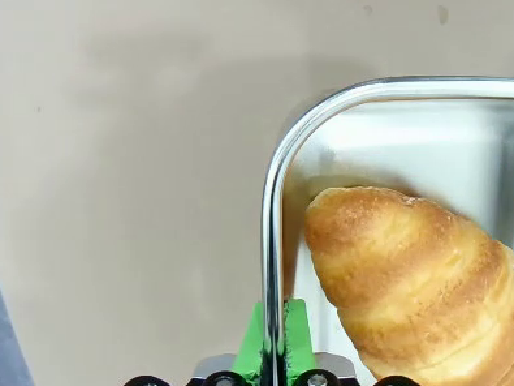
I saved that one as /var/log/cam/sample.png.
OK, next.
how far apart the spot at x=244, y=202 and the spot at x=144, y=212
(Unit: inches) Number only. 2.9
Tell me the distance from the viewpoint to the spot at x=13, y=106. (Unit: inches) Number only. 12.7
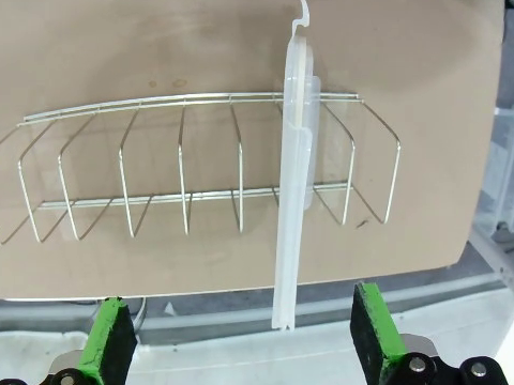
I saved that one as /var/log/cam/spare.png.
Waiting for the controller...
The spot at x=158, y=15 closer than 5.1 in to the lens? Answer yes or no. No.
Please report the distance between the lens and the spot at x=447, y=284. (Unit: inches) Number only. 65.8
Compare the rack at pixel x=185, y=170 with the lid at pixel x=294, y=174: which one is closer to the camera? lid
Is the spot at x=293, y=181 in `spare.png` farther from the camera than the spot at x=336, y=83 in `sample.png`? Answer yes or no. No.
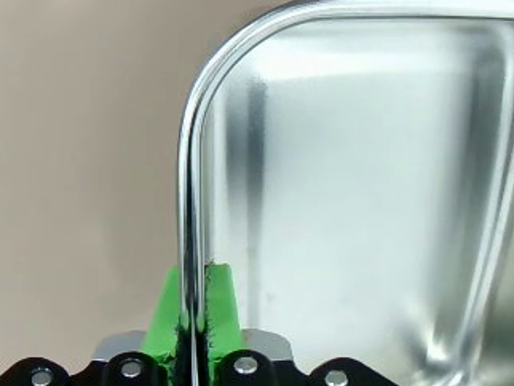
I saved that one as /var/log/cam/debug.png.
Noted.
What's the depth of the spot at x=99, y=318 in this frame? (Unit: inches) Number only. 14.2
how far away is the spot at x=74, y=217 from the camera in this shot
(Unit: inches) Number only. 13.3
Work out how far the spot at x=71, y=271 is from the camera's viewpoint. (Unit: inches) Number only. 13.7
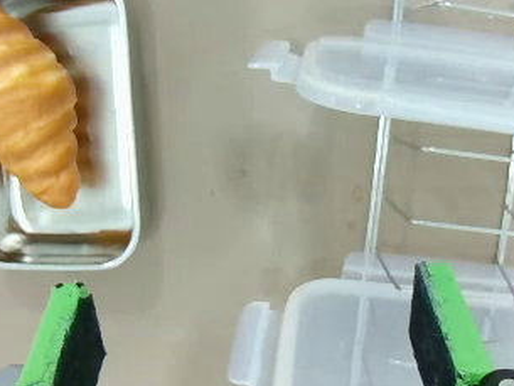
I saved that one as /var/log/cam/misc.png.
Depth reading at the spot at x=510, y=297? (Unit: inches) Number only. 15.7
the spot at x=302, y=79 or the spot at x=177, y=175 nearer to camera spot at x=302, y=79
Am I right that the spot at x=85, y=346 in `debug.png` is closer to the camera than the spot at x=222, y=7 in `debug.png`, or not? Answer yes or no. No.
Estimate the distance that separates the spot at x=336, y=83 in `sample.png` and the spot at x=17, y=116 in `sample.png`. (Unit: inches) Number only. 9.3
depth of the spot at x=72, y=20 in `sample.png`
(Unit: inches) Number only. 12.1
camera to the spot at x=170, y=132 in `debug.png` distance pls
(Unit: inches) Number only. 12.9
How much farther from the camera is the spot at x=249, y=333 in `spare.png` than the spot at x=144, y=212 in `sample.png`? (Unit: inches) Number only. 50.4
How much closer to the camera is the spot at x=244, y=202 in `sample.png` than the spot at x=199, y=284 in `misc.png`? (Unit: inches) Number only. 3.6
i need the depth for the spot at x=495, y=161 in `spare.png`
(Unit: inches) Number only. 52.4
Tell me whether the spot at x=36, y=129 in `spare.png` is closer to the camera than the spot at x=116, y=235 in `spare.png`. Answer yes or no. Yes.
